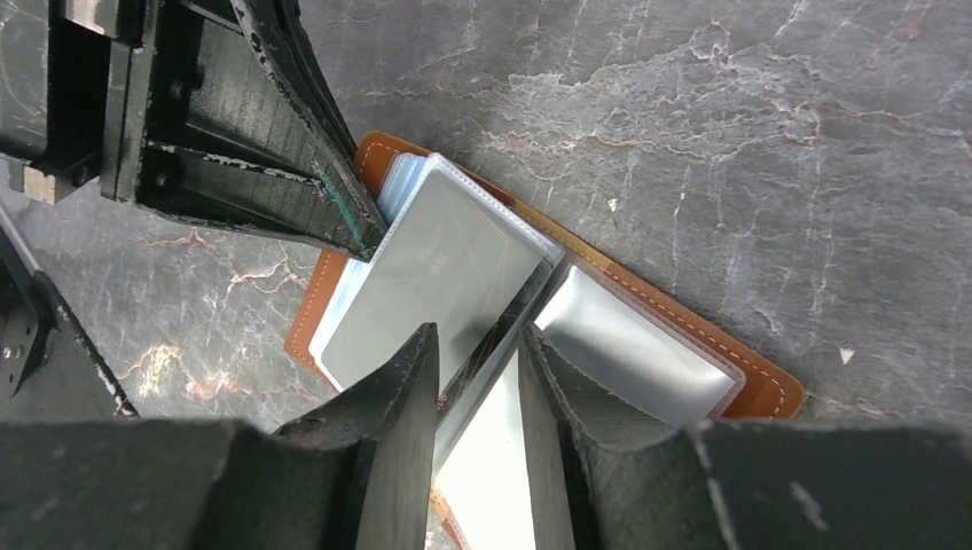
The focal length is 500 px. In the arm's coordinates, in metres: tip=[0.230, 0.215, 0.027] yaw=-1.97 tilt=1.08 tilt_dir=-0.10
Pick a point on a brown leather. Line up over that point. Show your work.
Brown leather: pixel (770, 395)
Going straight down, the gripper lands at: (496, 332)
Offset right in the picture ~ 0.076 m
Offset up in the picture ~ -0.017 m
Picture right, in the arm's axes = (cos(yaw), sin(yaw)) = (cos(-1.97), sin(-1.97)) = (-0.389, -0.921)
Picture up, in the arm's axes = (-sin(yaw), cos(yaw)) = (0.921, -0.389)
Move = offset right * picture right + offset up * picture up = 0.076 * (-0.389, -0.921) + (-0.017) * (0.921, -0.389) = (-0.045, -0.063) m
Target = tip + move = (0.230, 0.215) + (-0.045, -0.063) = (0.185, 0.152) m
Distance to move = sqrt((-0.045)**2 + (-0.063)**2) = 0.077 m
Lined up already (within 0.02 m)? 0.077 >= 0.02, so no
